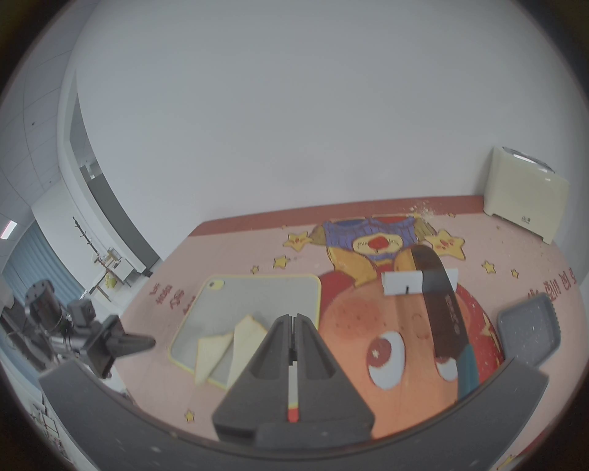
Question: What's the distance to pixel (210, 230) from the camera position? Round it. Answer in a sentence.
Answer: The distance between the lens and pixel (210, 230) is 55 cm.

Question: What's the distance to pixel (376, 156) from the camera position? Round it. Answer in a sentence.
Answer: The distance between the lens and pixel (376, 156) is 34 cm.

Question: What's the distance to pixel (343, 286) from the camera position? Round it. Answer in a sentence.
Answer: The distance between the lens and pixel (343, 286) is 24 cm.

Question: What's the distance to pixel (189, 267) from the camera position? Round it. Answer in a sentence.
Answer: The distance between the lens and pixel (189, 267) is 40 cm.

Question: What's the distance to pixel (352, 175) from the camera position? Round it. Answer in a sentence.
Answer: The distance between the lens and pixel (352, 175) is 39 cm.

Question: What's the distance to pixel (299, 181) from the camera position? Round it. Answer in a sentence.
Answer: The distance between the lens and pixel (299, 181) is 44 cm.

